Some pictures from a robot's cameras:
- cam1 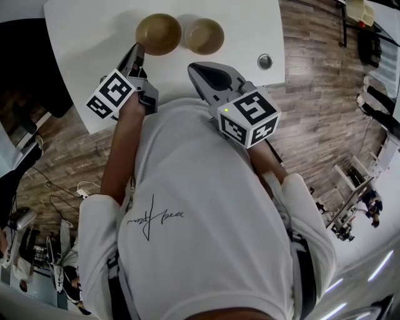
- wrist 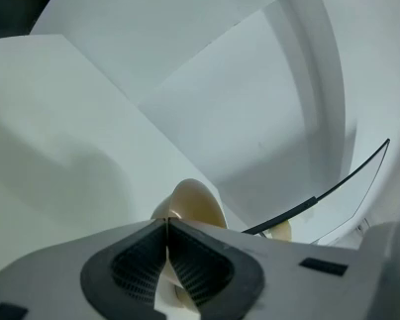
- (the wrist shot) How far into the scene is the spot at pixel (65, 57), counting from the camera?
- approximately 7.2 in
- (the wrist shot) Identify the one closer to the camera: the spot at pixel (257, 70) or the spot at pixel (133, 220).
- the spot at pixel (133, 220)
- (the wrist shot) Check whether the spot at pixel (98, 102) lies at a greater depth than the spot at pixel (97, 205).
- yes
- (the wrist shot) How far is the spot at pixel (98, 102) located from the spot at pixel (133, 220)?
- approximately 9.1 in
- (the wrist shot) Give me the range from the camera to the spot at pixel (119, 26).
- approximately 9.3 in
